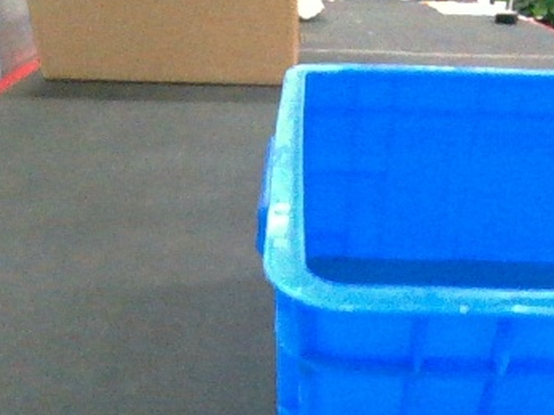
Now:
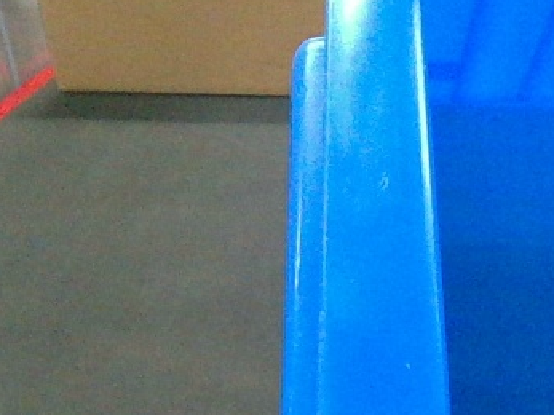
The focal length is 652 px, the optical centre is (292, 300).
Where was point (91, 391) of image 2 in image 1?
[116, 258]
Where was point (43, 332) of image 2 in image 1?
[66, 227]
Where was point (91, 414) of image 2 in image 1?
[119, 271]
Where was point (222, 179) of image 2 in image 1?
[204, 136]
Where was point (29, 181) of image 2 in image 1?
[29, 138]
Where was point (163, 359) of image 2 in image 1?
[173, 240]
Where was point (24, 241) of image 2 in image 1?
[35, 175]
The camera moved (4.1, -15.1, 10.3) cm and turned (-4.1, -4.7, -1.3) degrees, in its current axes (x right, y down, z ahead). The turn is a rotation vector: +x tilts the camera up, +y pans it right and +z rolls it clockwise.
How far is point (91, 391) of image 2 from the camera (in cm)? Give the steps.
In image 1: (116, 258)
Lens distortion: small
Corrected for the turn = (116, 258) rotated by (4.1, 4.7, 1.3) degrees = (173, 209)
Parallax in y = 209 - 391 = -182 px
Pixels from centre = 209 - 300 = -91 px
Depth = (focal length * move down - pixels from centre * move ahead) / parallax = (652 * (-15.1) - (-91) * 10.3) / (-182) = (-9845.2 - (-937.3)) / (-182) = -8907.9 / (-182) = 48.9 cm
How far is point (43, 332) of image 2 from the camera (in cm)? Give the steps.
In image 1: (66, 227)
Lens distortion: small
Corrected for the turn = (66, 227) rotated by (4.1, 4.7, 1.3) degrees = (125, 177)
Parallax in y = 177 - 332 = -155 px
Pixels from centre = 177 - 300 = -123 px
Depth = (focal length * move down - pixels from centre * move ahead) / parallax = (652 * (-15.1) - (-123) * 10.3) / (-155) = (-9845.2 - (-1266.9)) / (-155) = -8578.3 / (-155) = 55.3 cm
